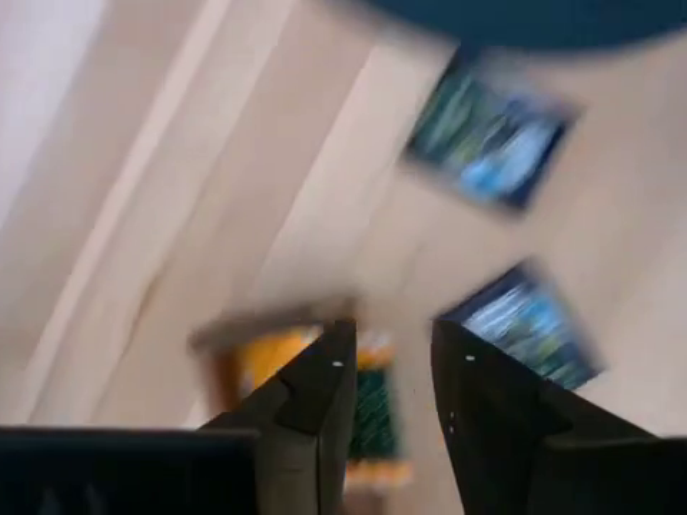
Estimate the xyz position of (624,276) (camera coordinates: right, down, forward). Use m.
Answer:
(0.154, 0.011, 0.249)

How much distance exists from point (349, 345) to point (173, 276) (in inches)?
7.61

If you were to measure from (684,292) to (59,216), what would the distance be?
347mm

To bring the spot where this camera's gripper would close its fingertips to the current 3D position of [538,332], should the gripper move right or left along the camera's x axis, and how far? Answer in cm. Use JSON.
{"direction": "right", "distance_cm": 9.4}

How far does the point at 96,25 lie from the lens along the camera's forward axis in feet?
0.83

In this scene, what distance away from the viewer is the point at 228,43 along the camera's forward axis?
252mm

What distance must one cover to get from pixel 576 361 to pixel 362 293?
12.1 cm

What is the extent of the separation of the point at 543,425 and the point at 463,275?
0.645 ft

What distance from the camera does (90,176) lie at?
257 millimetres

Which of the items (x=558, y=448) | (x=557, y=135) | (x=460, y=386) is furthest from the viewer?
(x=557, y=135)

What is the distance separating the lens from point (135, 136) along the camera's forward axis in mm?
255

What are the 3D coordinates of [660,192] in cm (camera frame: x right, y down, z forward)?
(17.2, -3.5, 24.7)

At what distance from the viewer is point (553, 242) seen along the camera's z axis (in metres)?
0.25

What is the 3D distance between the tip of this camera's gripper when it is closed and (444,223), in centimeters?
15.4

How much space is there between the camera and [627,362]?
0.822 ft

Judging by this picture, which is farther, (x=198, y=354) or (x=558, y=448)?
(x=198, y=354)

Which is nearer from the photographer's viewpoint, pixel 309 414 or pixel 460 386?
pixel 309 414

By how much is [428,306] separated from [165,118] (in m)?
0.18

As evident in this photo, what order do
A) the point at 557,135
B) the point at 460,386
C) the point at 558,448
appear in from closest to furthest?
the point at 558,448 < the point at 460,386 < the point at 557,135

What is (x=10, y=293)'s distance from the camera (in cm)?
26.1

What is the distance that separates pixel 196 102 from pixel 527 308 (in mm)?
211

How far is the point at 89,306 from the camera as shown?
259 millimetres

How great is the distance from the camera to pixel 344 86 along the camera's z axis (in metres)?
0.25

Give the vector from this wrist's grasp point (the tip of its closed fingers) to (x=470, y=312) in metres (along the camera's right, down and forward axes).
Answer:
(0.057, 0.010, 0.140)

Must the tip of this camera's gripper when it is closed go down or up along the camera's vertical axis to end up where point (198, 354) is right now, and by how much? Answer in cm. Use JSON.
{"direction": "down", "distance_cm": 3.4}

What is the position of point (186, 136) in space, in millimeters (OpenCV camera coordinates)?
(-86, -66, 255)

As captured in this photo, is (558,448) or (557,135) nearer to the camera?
(558,448)
